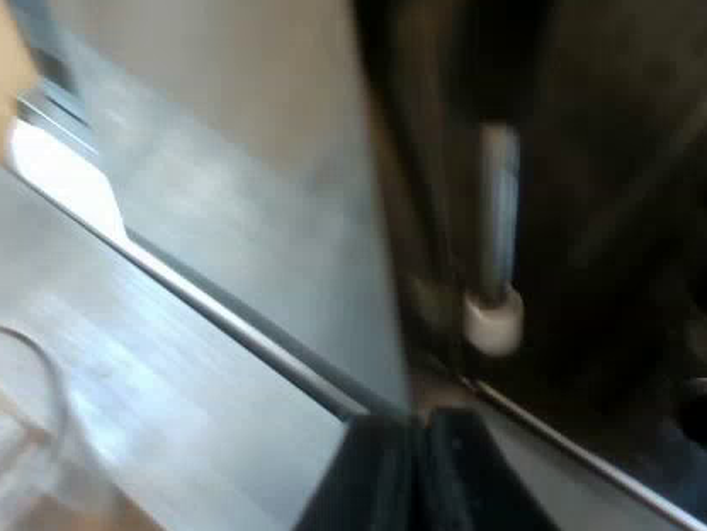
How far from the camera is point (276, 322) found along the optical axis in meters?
0.294

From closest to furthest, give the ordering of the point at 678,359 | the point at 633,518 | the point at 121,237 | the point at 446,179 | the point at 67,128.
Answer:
the point at 446,179 < the point at 633,518 < the point at 678,359 < the point at 121,237 < the point at 67,128

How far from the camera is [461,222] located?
0.225 metres

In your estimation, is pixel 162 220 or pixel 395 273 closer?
pixel 395 273

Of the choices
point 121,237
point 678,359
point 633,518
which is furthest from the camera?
point 121,237

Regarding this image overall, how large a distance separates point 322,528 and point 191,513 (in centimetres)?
18.1

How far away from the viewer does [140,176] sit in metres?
0.294

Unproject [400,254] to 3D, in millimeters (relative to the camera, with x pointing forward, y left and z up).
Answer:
(228, -10, 2)

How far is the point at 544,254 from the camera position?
0.273 m

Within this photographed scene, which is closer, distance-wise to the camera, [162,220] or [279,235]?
[279,235]

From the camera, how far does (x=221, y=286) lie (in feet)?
0.996

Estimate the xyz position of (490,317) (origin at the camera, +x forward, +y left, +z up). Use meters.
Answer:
(0.249, -0.033, -0.013)

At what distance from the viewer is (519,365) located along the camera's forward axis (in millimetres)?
273

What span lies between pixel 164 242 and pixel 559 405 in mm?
128

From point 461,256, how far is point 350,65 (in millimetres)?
64

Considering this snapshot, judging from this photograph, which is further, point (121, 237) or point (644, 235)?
point (121, 237)

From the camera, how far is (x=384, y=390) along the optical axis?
0.893 ft

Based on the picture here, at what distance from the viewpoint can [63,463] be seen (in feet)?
0.729

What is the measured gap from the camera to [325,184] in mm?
223

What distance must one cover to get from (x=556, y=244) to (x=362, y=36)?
0.113 metres

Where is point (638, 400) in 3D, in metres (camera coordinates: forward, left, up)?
(0.265, -0.073, -0.035)

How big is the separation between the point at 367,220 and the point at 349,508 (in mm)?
130

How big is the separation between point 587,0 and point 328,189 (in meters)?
0.066
